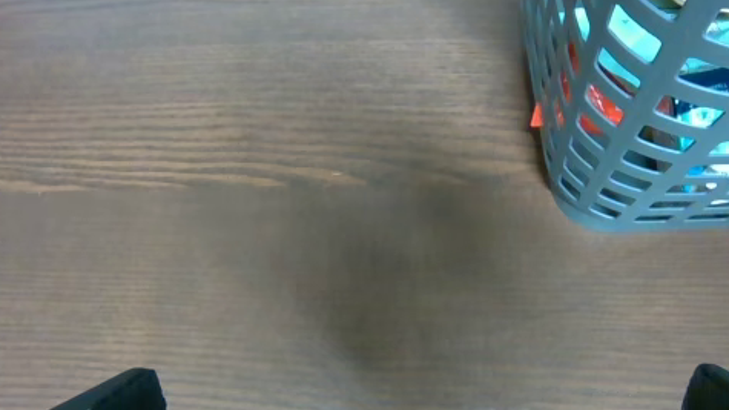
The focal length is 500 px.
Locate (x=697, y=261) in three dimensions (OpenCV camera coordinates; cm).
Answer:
(22.9, 3.9, 32.5)

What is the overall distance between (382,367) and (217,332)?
11.4 centimetres

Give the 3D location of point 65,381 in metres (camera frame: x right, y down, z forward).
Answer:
(-0.196, 0.116, 0.334)

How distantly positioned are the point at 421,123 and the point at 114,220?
24.4 centimetres

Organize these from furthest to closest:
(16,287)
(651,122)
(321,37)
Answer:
(321,37), (16,287), (651,122)

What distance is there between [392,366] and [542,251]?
130mm

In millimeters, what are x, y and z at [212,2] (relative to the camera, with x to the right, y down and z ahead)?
(-140, -187, 477)

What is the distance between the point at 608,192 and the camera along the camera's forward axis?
27.9 cm

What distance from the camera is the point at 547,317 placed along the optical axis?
0.320 metres

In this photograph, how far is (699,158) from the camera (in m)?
0.213

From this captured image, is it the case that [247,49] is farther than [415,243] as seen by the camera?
Yes

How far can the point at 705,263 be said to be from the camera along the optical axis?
324 millimetres

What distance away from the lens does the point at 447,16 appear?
17.43 inches

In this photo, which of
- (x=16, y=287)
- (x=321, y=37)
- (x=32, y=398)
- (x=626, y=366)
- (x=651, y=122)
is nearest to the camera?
(x=651, y=122)

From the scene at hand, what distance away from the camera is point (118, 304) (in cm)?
35.4

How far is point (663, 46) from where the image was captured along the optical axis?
165mm

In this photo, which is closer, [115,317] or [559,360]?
[559,360]

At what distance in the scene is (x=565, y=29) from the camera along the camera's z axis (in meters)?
0.238

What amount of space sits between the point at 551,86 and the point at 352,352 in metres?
0.204

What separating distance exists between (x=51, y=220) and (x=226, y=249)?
141mm

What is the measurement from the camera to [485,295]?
1.083ft

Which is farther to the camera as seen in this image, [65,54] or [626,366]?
[65,54]

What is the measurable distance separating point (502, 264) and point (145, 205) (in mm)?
269
